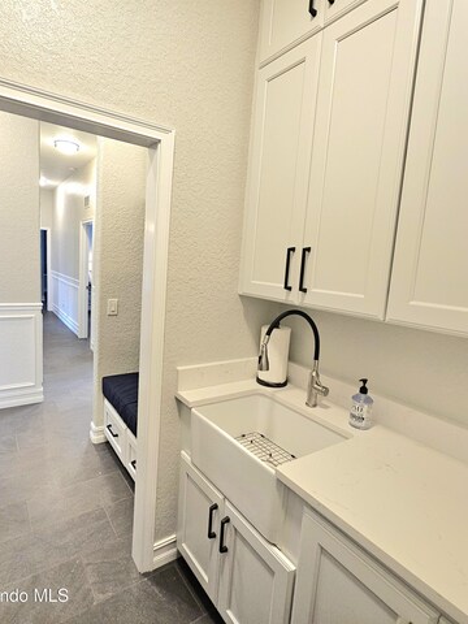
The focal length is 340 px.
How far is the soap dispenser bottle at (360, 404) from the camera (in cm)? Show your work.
Endpoints: (364, 378), (358, 429)
Actual span ~ 20.0 cm
Span in the image = sqrt((364 - 358)**2 + (429 - 378)**2) = 51 px
Distance from the camera = focal length * actual span / span in the image = 340 * 20.0 / 51 = 133.3 cm
